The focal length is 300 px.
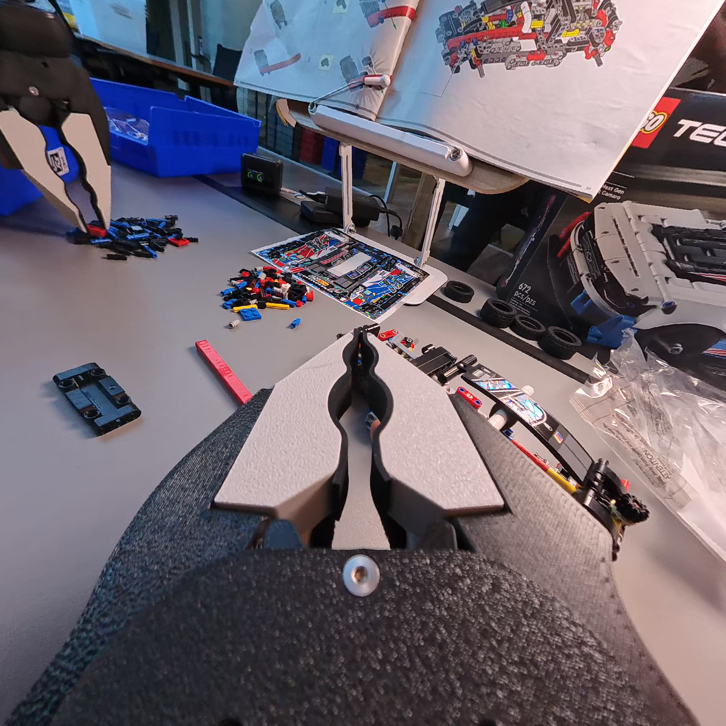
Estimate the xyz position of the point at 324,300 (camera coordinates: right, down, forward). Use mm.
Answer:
(-45, -74, 356)

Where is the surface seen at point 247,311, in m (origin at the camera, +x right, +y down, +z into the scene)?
(-0.113, -0.050, 0.298)

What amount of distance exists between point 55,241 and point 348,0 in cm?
40.4

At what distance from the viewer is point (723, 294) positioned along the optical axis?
11.72 inches

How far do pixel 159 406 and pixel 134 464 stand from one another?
42mm

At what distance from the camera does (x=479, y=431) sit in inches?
3.23

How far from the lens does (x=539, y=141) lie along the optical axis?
0.281 m

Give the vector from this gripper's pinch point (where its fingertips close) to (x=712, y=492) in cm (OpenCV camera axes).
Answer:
(22.7, 9.8, 4.5)

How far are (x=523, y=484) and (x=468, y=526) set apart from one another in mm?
18

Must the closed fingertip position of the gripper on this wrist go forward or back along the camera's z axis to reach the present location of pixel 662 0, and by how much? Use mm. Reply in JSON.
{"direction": "forward", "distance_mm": 93}

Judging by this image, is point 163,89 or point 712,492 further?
point 163,89

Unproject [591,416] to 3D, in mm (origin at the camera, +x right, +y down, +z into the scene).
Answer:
(168, 39, 224)

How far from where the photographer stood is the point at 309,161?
4765 mm

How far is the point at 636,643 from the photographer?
4.6cm

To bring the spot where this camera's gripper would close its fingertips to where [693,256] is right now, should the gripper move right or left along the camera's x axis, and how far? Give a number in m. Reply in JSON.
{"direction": "right", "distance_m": 0.331}

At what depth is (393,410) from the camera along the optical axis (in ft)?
0.292

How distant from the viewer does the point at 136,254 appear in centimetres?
33.1

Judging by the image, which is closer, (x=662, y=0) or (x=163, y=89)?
(x=662, y=0)

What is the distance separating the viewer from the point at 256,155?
1.934ft

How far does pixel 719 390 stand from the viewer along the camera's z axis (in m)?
0.312

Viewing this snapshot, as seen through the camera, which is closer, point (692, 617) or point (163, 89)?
point (692, 617)

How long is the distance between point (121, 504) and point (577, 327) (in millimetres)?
485

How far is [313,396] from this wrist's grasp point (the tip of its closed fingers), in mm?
66

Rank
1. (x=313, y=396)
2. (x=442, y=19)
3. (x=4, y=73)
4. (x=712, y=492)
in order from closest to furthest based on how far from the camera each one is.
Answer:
1. (x=313, y=396)
2. (x=712, y=492)
3. (x=4, y=73)
4. (x=442, y=19)

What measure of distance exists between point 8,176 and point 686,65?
0.721m

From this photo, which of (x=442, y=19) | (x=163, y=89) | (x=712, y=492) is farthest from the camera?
(x=163, y=89)

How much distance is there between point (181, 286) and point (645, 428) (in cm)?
42.7
